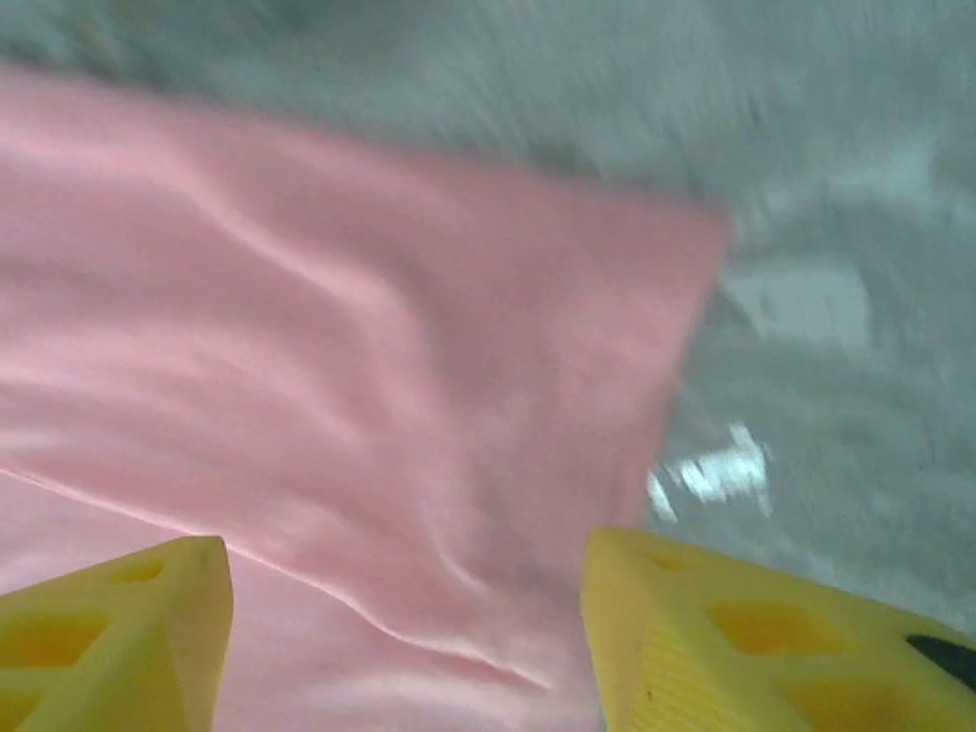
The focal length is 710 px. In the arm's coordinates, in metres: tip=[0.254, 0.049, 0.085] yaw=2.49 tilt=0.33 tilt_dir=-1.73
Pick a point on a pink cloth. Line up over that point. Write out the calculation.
Pink cloth: pixel (125, 319)
Spot straight below the gripper: (456, 398)
Offset right in the image ≈ -0.084 m
Offset up in the image ≈ 0.019 m
Image right, in the arm's axes = (cos(yaw), sin(yaw)) = (cos(2.49), sin(2.49)) = (-0.795, 0.606)
Image up, in the arm's axes = (-sin(yaw), cos(yaw)) = (-0.606, -0.795)
Move = offset right × image right + offset up × image up = -0.084 × (-0.795, 0.606) + 0.019 × (-0.606, -0.795) = (0.055, -0.066) m
New position = tip + move = (0.254, 0.049) + (0.055, -0.066) = (0.309, -0.017) m
Length of the move = √(0.055² + (-0.066)²) = 0.086 m
Lined up already (within 0.02 m)? 0.086 ≥ 0.02, so no
